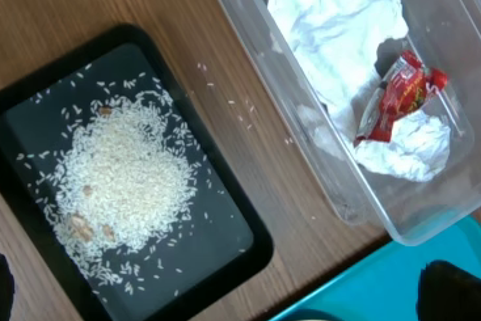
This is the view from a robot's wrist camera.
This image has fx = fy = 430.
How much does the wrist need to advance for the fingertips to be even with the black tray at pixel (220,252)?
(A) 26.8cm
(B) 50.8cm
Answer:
A
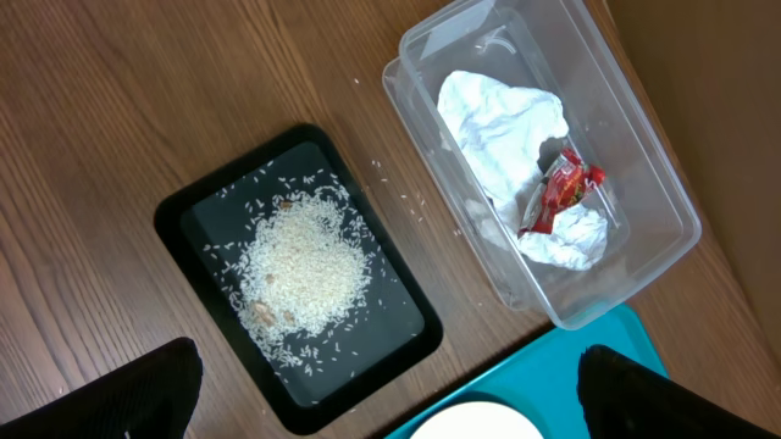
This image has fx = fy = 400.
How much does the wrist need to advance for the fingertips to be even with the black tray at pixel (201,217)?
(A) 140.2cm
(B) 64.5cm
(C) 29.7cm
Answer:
C
